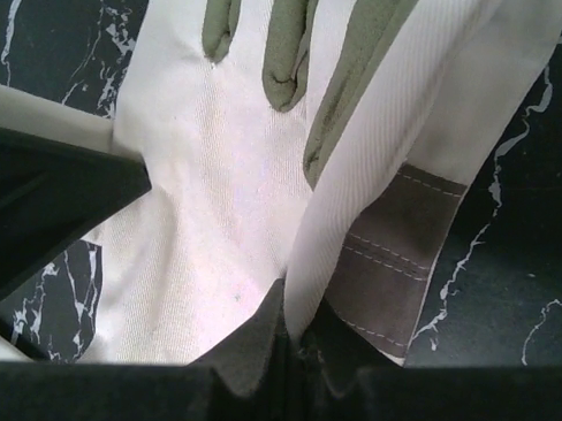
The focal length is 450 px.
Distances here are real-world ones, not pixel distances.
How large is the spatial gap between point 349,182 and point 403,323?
0.11m

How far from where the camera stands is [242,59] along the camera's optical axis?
5.51 inches

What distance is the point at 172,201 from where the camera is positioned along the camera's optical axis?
172 mm

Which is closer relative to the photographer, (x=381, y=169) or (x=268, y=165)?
(x=381, y=169)

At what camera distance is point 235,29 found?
0.459ft

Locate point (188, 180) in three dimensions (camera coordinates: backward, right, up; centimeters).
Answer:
(-16.6, -3.3, 1.1)

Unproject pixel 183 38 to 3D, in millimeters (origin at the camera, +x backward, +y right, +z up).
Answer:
(-153, -32, 57)

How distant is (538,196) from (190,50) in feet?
0.44

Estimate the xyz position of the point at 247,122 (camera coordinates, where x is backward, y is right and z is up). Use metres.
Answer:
(-0.144, -0.010, 0.028)

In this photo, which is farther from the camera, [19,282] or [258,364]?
[19,282]

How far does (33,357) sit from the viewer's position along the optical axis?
11.70 inches

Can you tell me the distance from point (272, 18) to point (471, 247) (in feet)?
0.37

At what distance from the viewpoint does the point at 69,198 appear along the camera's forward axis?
0.16m

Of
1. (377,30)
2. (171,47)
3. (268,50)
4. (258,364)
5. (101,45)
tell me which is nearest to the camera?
(258,364)

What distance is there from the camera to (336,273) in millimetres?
190

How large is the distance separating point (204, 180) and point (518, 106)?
11.8 centimetres

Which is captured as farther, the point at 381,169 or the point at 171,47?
the point at 171,47

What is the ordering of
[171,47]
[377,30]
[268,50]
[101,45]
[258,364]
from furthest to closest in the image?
[101,45]
[171,47]
[268,50]
[377,30]
[258,364]

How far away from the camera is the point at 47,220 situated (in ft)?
0.51

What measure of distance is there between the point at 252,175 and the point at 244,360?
77 millimetres

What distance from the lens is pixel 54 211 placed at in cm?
15.5

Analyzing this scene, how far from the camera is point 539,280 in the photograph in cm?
16.2

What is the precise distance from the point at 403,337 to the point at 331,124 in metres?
0.11
